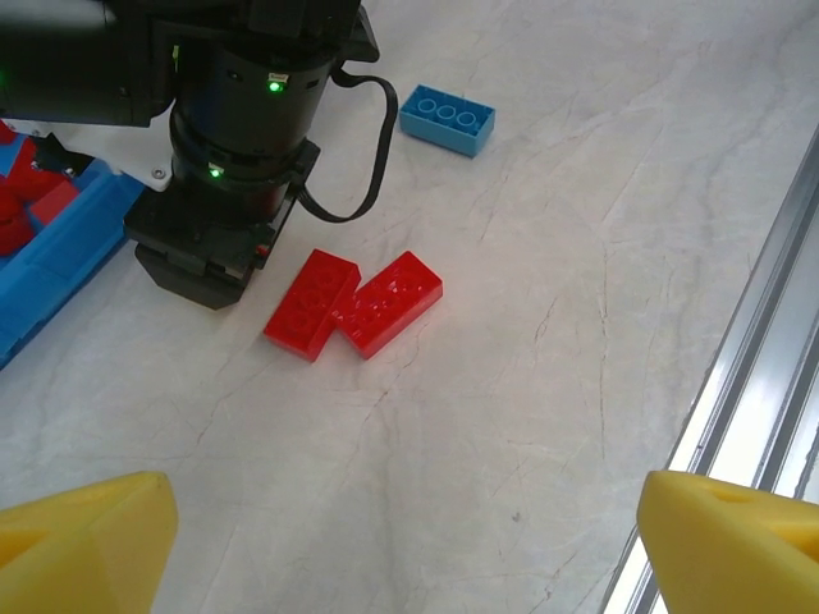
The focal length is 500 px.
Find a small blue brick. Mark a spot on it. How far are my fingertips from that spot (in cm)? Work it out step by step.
Where the fingertips would meet: at (406, 498), depth ≈ 9.3 cm
Small blue brick: at (458, 124), depth ≈ 35.8 cm
Forward = object depth − fingertip depth = 35.8 − 9.3 = 26.5 cm
Right of the fingertips ≈ 4.0 cm
Down from the fingertips ≈ -16.7 cm
Total distance = √(forward² + right² + down²) = √(26.5² + 4.0² + (-16.7)²) = 31.6 cm
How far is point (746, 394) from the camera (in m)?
0.279
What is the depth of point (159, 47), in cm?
16.3
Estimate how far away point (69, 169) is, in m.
0.256
